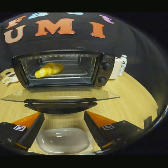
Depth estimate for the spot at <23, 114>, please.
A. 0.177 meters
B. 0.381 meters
A. 0.177 meters
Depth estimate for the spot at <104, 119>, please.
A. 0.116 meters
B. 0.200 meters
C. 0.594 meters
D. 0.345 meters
A. 0.116 meters
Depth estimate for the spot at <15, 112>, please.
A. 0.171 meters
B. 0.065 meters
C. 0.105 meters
A. 0.171 meters
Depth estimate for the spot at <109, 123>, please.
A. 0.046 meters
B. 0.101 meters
B. 0.101 meters
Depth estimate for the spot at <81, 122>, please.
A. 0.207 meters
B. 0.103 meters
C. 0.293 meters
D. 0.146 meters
A. 0.207 meters
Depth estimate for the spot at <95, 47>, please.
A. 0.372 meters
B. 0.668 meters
B. 0.668 meters
